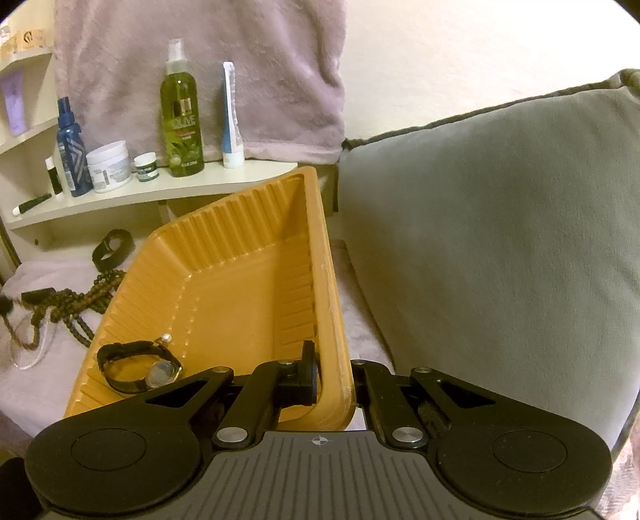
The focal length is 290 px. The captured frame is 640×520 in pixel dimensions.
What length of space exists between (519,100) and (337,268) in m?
0.259

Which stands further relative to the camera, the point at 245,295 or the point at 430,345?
the point at 245,295

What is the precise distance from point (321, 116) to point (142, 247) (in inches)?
10.35

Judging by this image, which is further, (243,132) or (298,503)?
(243,132)

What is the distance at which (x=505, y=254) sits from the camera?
6.11 inches

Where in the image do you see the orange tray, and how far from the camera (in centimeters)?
(240, 288), 25.7 centimeters

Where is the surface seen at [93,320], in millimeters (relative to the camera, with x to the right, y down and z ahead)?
(-255, 50, 265)

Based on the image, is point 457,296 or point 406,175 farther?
point 406,175

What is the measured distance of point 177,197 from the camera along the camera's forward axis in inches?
12.30

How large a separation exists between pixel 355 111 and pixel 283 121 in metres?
0.114

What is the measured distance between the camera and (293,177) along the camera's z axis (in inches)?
10.78

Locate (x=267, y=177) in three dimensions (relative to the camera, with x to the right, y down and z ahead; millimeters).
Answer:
(-57, -113, 323)

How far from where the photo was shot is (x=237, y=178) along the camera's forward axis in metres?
0.322

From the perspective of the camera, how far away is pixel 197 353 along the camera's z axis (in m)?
0.213

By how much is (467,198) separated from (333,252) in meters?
0.208

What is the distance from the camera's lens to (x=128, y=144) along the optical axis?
1.062ft

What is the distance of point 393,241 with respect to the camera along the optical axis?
0.233m

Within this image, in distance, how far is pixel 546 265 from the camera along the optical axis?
5.29 inches
